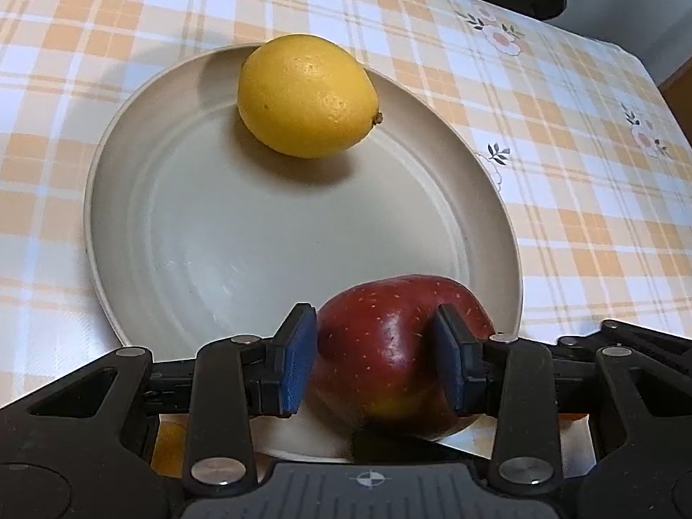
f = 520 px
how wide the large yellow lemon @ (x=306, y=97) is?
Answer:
approx. 5.7 cm
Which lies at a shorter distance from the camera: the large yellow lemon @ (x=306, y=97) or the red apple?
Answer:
the red apple
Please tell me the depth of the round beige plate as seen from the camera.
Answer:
approx. 21.1 cm
